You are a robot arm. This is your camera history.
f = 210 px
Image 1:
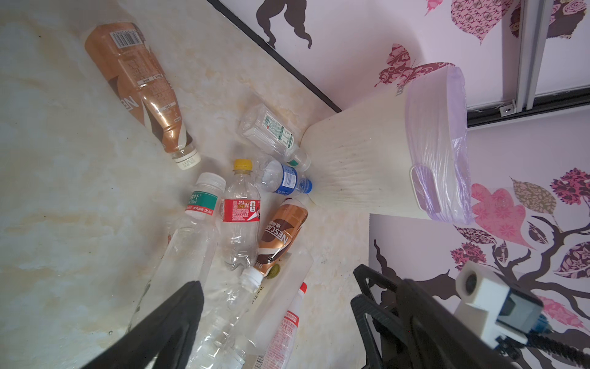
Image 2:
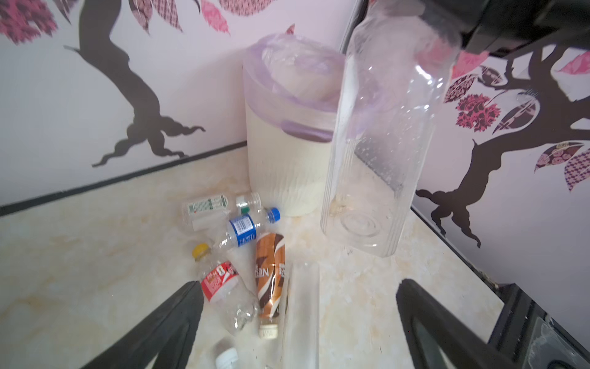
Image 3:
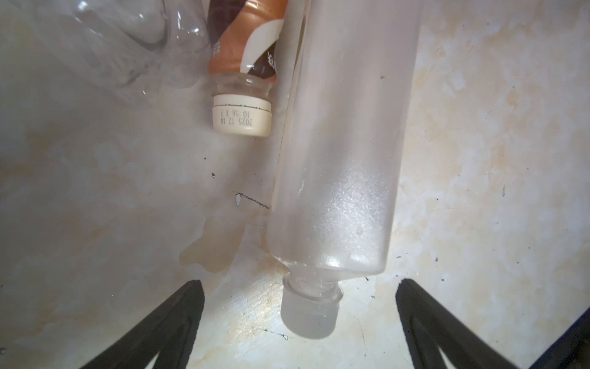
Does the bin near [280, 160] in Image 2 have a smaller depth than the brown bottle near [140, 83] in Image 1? No
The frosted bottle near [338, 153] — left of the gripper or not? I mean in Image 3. No
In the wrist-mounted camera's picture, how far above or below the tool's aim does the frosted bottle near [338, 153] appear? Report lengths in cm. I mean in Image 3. up: 5.7
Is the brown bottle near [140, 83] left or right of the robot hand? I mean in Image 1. left
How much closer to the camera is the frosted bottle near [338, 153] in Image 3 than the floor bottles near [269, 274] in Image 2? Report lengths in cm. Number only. 28.9
